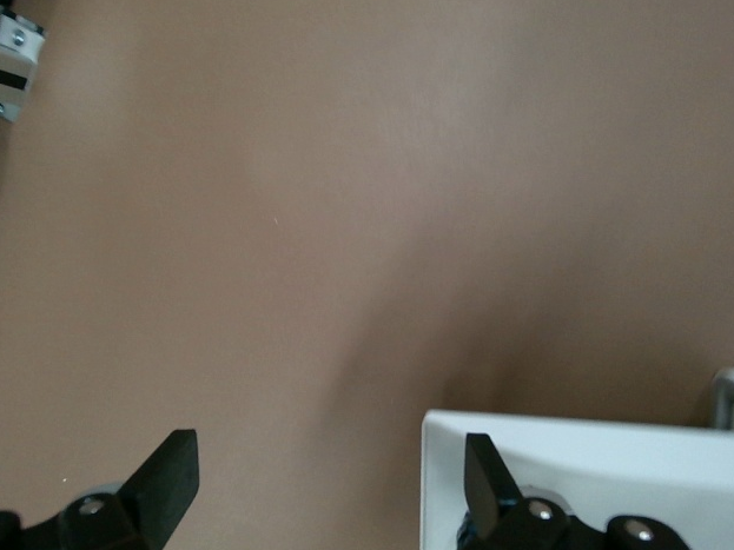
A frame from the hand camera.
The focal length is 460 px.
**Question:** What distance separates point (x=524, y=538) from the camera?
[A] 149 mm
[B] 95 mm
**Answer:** [B]

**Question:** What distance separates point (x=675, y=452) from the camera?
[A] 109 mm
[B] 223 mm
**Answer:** [B]

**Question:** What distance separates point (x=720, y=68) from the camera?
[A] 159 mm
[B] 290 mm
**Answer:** [B]

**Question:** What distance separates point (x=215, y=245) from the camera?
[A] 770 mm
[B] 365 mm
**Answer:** [B]

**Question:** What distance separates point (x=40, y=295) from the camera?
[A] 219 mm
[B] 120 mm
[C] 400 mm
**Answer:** [C]

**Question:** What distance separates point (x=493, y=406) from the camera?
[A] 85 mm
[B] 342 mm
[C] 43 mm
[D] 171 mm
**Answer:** [B]

